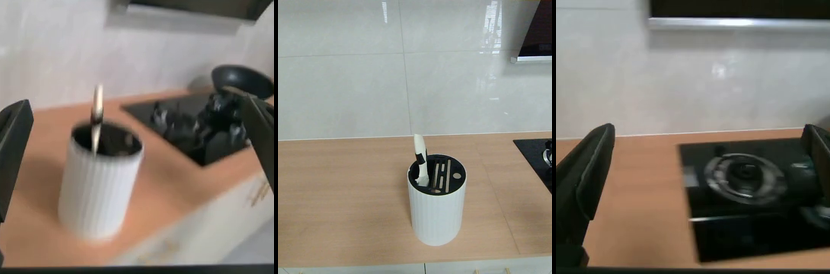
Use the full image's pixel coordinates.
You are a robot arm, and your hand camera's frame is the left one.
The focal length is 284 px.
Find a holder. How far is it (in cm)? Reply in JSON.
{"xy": [98, 188], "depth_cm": 49.6}
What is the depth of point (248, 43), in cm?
151.7
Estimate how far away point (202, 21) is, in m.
1.241
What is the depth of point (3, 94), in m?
0.879
